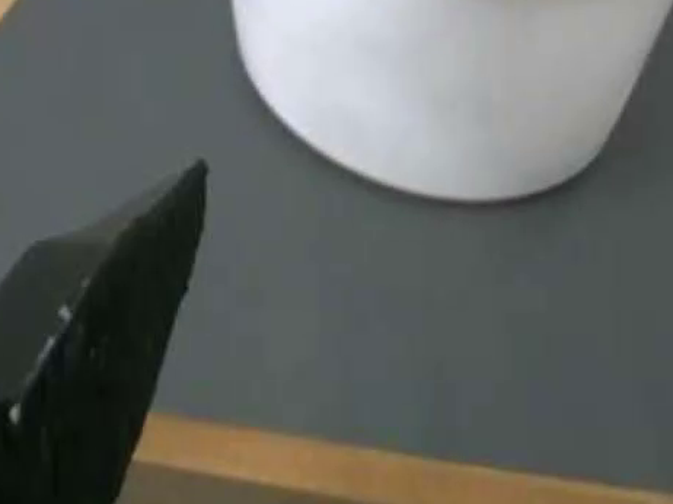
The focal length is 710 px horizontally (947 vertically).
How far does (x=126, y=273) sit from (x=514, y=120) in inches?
7.32

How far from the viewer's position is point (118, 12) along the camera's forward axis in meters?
0.348

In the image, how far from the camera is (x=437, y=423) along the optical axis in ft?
0.755

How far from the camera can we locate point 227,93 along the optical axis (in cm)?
31.8

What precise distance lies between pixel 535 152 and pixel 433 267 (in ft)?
0.176

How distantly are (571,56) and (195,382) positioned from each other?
15.1cm

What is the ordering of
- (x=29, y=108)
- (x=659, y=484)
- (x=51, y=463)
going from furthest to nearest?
1. (x=29, y=108)
2. (x=659, y=484)
3. (x=51, y=463)

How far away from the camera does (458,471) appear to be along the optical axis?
0.223 meters

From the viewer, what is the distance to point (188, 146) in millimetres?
296

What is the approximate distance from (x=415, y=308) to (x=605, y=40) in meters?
0.099

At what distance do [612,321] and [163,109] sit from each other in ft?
0.635

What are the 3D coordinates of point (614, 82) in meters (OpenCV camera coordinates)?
(0.109, -0.050, 0.268)

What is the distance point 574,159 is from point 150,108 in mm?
179

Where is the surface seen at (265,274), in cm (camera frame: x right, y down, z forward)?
(-2.5, 0.6, 26.0)

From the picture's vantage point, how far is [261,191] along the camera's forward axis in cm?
28.4

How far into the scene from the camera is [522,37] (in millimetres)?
232

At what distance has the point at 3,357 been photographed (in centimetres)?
8.6

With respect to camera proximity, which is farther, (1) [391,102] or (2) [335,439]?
(1) [391,102]

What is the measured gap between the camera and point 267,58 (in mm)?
292

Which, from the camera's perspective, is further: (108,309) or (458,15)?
(458,15)

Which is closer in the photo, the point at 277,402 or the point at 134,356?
the point at 134,356

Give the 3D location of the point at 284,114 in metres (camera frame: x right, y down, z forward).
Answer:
(-0.021, -0.044, 0.303)

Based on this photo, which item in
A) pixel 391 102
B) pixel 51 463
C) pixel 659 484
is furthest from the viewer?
pixel 391 102
